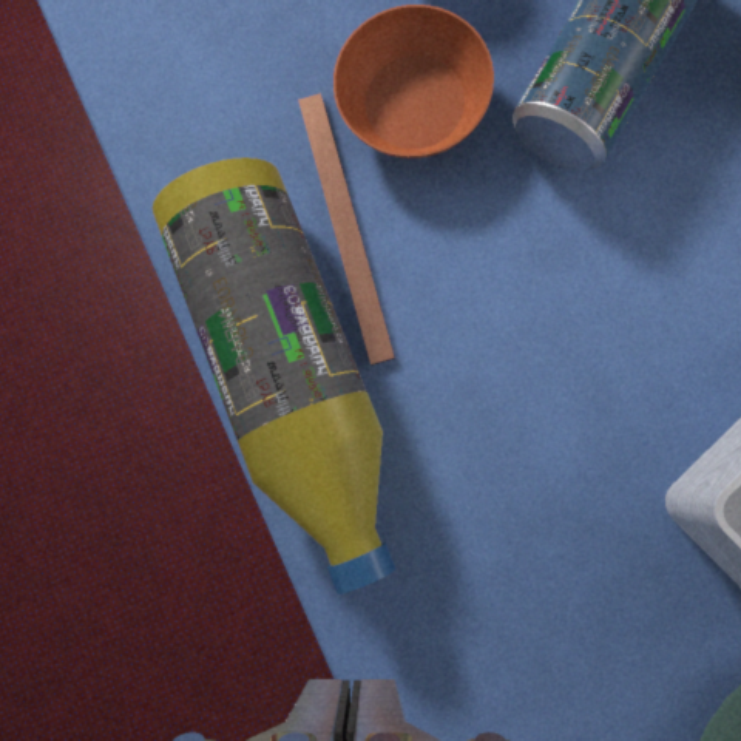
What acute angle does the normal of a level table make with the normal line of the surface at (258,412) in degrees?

24 degrees

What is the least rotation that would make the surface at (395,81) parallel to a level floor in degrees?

0 degrees

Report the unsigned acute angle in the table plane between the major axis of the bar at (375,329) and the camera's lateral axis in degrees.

75 degrees

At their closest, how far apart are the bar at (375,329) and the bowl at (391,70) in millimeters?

16 mm

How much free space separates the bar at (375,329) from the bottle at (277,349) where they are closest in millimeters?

15 mm

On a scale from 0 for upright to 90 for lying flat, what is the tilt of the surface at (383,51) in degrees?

37 degrees

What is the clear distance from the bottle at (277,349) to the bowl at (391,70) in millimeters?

43 mm

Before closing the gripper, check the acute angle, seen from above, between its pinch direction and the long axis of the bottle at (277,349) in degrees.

68 degrees

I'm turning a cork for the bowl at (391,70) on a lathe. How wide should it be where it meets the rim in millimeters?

82 mm

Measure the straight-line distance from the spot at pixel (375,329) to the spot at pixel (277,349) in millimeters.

76 mm

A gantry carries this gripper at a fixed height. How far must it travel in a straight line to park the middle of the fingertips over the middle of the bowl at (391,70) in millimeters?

245 mm

